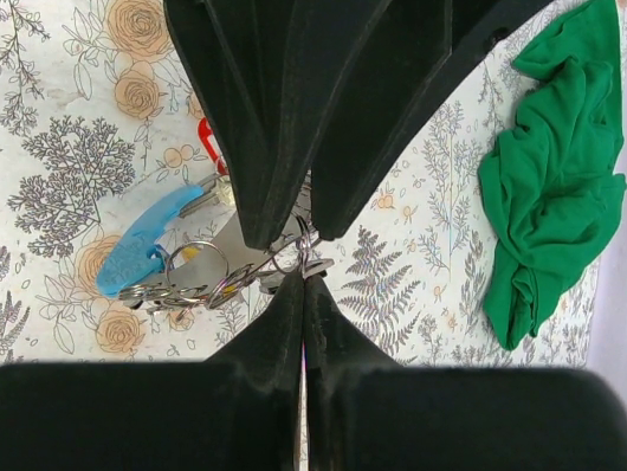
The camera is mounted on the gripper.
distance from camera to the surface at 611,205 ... 0.480 metres.
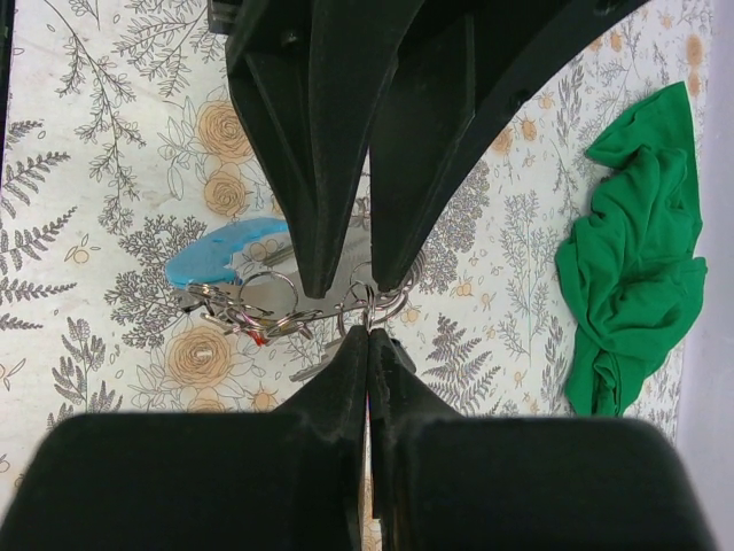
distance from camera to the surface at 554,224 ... 0.440 metres.
